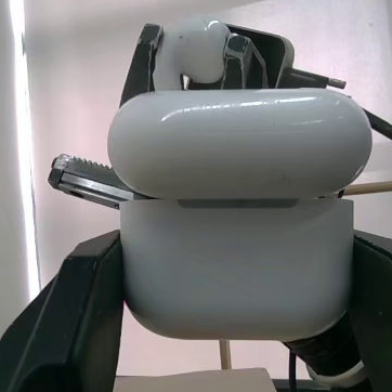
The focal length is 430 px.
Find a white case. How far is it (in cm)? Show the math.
Location: (236, 276)
Edge pixels: (125, 272), (350, 269)
Apparent size = √((350 - 125)² + (272 - 269)²) = 225 px
Real size ≈ 4.7 cm
Distance = focal length × real size / apparent size = 430 × 4.7 / 225 = 9.0 cm
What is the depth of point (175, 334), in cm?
9.2
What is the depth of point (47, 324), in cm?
6.4
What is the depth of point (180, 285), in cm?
8.8
